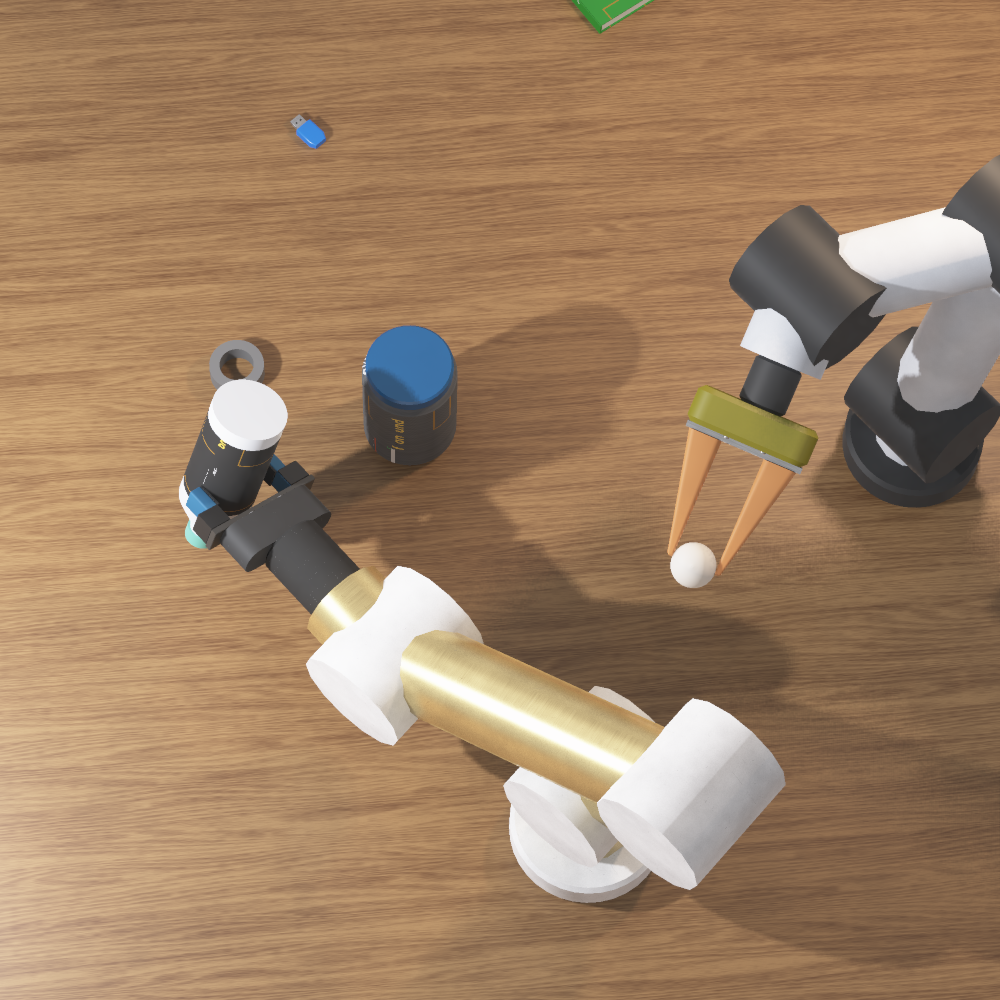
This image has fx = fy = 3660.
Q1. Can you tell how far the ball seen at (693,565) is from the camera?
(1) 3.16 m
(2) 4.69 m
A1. 1

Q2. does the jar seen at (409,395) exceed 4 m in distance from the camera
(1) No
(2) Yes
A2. 1

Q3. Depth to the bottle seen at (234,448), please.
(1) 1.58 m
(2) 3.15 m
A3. 2

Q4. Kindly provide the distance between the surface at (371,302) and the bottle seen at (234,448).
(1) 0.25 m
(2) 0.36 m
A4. 2

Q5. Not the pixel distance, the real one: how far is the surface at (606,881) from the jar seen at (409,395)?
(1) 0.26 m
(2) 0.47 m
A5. 2

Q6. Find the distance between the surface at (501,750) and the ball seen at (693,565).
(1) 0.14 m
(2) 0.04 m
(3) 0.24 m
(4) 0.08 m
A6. 3

